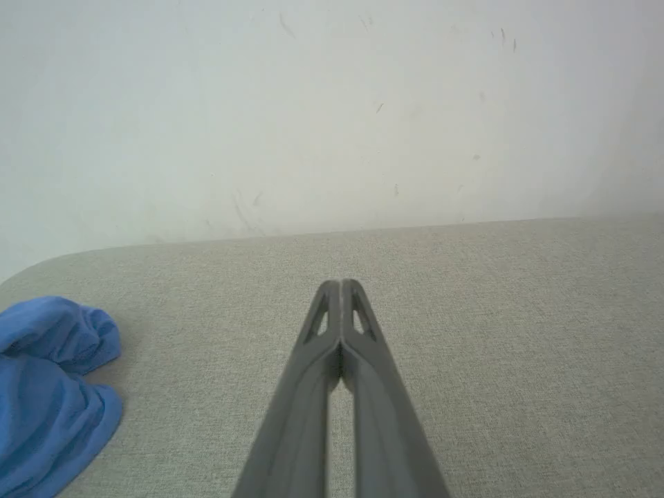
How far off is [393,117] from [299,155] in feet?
0.50

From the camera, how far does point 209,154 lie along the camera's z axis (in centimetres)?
53.2

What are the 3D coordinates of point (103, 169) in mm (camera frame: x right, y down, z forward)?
(-359, -125, 546)

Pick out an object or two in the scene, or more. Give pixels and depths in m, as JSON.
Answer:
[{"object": "garment", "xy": [1, 393], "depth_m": 0.191}]

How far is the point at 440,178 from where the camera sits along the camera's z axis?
551 millimetres

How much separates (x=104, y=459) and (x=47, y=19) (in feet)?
1.71

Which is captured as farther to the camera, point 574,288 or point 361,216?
point 361,216

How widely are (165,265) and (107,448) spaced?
0.22 m

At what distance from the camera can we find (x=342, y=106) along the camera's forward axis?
486 millimetres

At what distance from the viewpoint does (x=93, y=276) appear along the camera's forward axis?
407 mm

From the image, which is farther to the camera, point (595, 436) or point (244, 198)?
point (244, 198)

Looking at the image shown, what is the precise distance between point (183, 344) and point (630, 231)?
1.655 feet

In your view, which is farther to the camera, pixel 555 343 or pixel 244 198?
pixel 244 198

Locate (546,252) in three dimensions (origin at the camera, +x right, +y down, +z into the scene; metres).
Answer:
(0.232, 0.005, 0.356)

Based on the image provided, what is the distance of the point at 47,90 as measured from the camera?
477 millimetres

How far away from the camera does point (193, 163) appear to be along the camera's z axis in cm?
54.0

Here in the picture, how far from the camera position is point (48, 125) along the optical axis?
1.659 ft

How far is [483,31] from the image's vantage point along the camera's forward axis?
0.42 m
